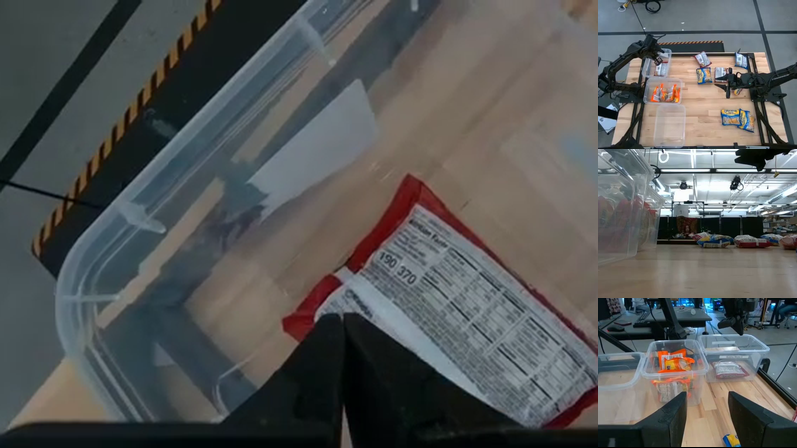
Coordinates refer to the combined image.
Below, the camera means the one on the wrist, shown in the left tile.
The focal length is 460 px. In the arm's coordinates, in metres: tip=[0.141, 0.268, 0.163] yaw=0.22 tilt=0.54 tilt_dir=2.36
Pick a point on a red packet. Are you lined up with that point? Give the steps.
Red packet: pixel (488, 332)
Going straight down, the gripper lands at: (411, 320)
Error right in the image: about 0.040 m
Error up in the image: about -0.006 m
Image right, in the arm's axes = (cos(yaw), sin(yaw)) = (cos(0.22), sin(0.22)) = (0.976, 0.218)
Image up, in the arm's axes = (-sin(yaw), cos(yaw)) = (-0.218, 0.976)
Move = error right * image right + error up * image up = 0.040 * (0.976, 0.218) + (-0.006) * (-0.218, 0.976) = (0.040, 0.003) m
Goal = tip + move = (0.141, 0.268) + (0.040, 0.003) = (0.181, 0.271) m
Distance to move = sqrt(0.040^2 + 0.003^2) = 0.040 m
Lined up (within 0.02 m)? 0.040 >= 0.02, so no
